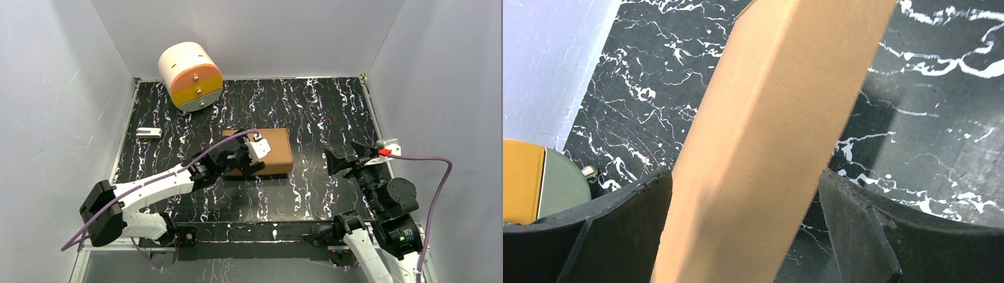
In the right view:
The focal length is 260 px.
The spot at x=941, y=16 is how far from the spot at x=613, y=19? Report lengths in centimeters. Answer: 54.6 centimetres
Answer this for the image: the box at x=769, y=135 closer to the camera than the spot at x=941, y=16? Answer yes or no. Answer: yes
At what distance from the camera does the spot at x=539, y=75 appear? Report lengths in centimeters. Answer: 47.1 centimetres
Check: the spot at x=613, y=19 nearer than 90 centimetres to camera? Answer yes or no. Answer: yes
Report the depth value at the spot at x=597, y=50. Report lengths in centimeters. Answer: 51.6 centimetres
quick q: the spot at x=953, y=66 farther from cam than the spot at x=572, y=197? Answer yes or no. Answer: no
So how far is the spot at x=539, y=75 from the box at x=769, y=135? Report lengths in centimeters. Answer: 54.0 centimetres
